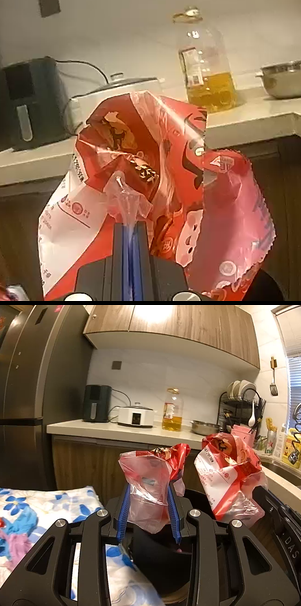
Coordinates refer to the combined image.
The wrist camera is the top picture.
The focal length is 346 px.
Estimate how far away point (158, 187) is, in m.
0.155
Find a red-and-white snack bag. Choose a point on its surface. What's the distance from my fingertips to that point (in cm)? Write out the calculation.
Where the fingertips would meet: at (131, 246), depth: about 12.9 cm
Red-and-white snack bag: at (164, 188), depth: about 15.4 cm
Forward = object depth - fingertip depth = 15.4 - 12.9 = 2.5 cm
Right of the fingertips: about 1.5 cm
Down from the fingertips: about -2.0 cm
Distance = sqrt(forward^2 + right^2 + down^2) = sqrt(2.5^2 + 1.5^2 + (-2.0)^2) = 3.5 cm
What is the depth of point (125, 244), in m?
0.117
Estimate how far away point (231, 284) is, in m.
0.134
